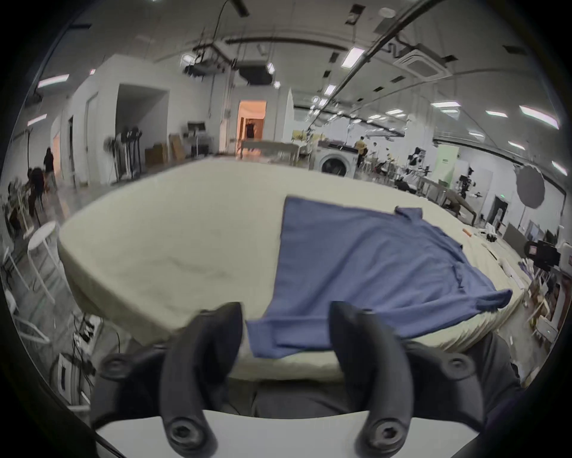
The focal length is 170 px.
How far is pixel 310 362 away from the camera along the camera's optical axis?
0.147 metres

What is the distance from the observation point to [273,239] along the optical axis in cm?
33.1

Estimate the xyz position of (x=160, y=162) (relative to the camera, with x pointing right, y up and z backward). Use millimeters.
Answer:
(-3841, 2045, -3941)

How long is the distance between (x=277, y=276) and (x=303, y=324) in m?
0.088

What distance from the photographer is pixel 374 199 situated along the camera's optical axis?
2.393ft

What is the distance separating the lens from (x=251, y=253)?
28.3 centimetres

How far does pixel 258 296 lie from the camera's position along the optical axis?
21.0 cm

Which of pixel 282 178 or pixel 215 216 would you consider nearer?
pixel 215 216

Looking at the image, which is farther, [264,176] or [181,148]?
[181,148]

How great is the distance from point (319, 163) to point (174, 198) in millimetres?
2051

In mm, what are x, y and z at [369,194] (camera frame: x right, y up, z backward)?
(430, 179, -796)

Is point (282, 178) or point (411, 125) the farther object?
point (411, 125)

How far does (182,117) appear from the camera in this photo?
412.2 cm

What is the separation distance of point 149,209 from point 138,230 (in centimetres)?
11.0

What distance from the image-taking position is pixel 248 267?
25.5cm

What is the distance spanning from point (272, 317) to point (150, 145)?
634.9cm

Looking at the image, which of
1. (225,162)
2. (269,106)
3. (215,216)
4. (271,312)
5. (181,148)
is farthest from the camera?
(269,106)

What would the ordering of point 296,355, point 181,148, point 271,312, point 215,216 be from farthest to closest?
1. point 181,148
2. point 215,216
3. point 271,312
4. point 296,355

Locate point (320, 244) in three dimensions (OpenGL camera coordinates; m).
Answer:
(0.068, -0.030, -0.335)

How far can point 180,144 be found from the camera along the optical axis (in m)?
4.363

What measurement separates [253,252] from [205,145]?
6.538 meters

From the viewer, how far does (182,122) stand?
420.4 centimetres

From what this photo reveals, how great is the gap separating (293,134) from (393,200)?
292.28 inches
